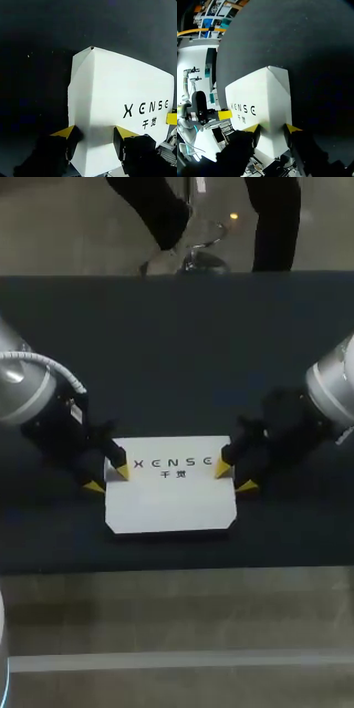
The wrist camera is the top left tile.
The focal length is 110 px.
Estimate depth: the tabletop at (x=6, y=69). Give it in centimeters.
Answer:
around 9.1 cm
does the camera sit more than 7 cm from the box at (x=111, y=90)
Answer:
yes
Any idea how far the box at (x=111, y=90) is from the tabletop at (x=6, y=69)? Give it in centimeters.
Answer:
around 10.8 cm
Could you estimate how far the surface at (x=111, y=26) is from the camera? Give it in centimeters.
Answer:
around 14.1 cm
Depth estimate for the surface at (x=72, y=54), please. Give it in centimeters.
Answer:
around 12.2 cm
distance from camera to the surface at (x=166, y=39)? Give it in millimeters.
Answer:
around 226 mm
